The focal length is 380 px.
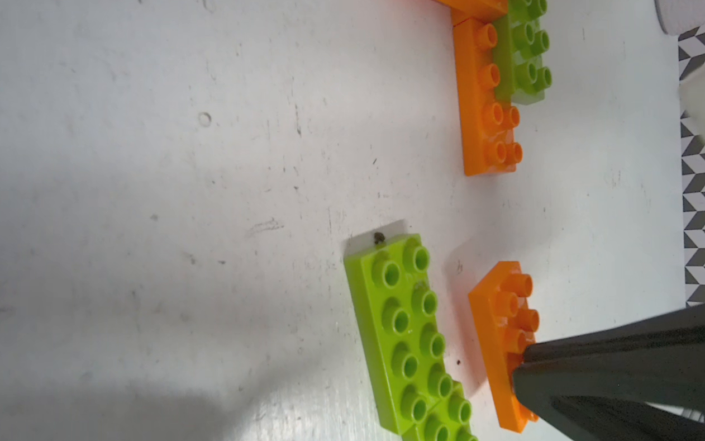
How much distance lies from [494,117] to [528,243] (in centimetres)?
8.3

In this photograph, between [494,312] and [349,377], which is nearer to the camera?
[349,377]

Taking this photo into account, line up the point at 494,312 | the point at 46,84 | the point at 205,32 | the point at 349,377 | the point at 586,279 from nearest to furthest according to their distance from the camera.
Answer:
the point at 46,84, the point at 205,32, the point at 349,377, the point at 494,312, the point at 586,279

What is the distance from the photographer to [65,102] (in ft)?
0.256

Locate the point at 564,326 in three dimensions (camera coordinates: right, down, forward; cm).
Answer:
(14.2, 6.7, 26.0)

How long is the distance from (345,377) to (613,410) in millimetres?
97

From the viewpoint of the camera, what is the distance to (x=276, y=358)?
10.8 centimetres

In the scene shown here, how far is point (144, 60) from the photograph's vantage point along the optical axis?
89mm

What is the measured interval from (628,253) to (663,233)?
0.164 metres

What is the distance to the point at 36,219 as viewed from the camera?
0.241ft

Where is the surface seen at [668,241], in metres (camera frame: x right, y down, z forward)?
(0.393, 0.025, 0.494)

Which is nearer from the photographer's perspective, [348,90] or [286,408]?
[286,408]

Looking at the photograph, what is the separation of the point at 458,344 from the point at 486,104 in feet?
0.337

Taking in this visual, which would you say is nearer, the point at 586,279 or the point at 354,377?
the point at 354,377

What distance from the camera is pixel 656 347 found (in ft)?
0.403

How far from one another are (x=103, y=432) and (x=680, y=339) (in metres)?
0.162

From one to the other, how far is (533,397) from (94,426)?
147 millimetres

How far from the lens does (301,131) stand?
0.118m

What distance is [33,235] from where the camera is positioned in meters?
0.073

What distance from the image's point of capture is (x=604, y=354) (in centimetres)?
13.2

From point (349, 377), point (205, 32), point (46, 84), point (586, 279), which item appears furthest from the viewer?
point (586, 279)

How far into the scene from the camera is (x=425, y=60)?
0.530 ft

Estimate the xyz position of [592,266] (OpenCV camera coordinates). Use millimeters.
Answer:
(182, 33, 297)
